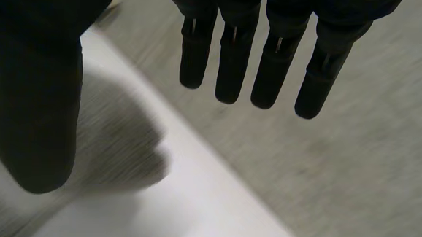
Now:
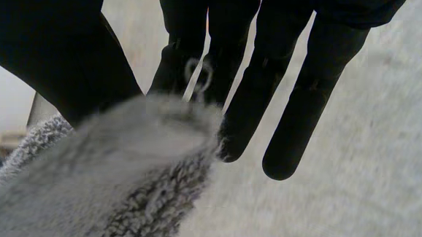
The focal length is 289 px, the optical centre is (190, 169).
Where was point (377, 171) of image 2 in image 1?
[417, 64]
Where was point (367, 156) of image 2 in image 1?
[415, 41]
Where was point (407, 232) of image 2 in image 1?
[412, 140]
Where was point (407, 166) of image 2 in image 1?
out of view
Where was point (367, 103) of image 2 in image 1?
out of view
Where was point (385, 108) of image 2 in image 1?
out of view
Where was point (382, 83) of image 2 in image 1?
out of view
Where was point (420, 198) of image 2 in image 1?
out of view
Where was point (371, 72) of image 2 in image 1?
out of view
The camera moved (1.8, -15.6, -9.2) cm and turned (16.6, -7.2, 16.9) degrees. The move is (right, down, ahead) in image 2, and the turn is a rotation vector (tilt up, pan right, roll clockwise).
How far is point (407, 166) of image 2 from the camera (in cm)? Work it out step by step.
In image 1: out of view, so can't triangulate
Depth by eye ~ 54.7 cm
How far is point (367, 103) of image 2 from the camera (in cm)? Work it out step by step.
In image 1: out of view, so can't triangulate
Depth by eye ~ 56.6 cm
